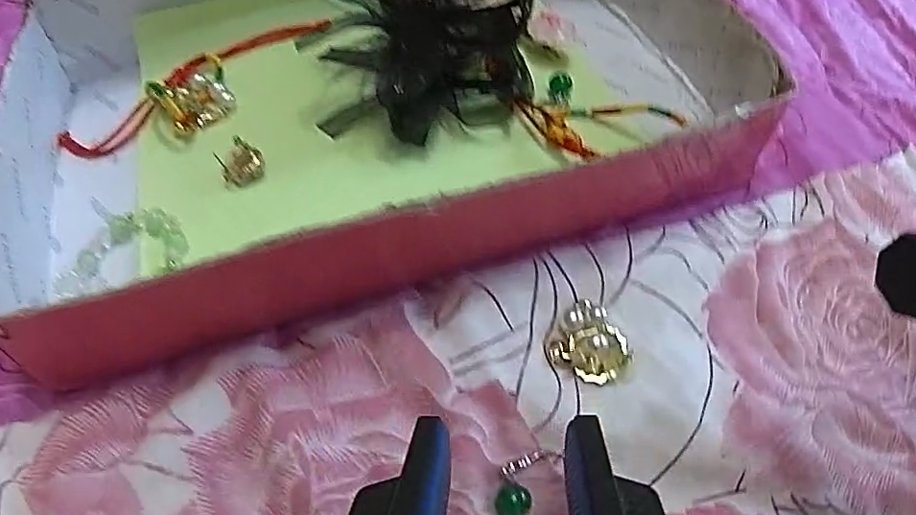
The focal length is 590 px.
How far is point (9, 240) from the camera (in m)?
0.136
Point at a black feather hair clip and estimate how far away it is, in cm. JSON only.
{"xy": [436, 37], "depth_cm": 19.2}
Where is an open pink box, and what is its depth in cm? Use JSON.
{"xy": [321, 277], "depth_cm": 14.8}
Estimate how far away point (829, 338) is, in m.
0.185
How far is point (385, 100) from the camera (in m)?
0.189
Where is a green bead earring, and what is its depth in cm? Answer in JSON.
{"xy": [513, 500], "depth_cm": 14.7}
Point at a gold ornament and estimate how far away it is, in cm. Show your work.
Pixel: (590, 344)
Opposite edges: (558, 316), (616, 381)
Size in pixels = √((616 − 558)² + (381 − 316)²) = 87 px
True size ≈ 2.6 cm
Distance = focal length × true size / size in pixels = 590 × 2.6 / 87 = 17.6 cm
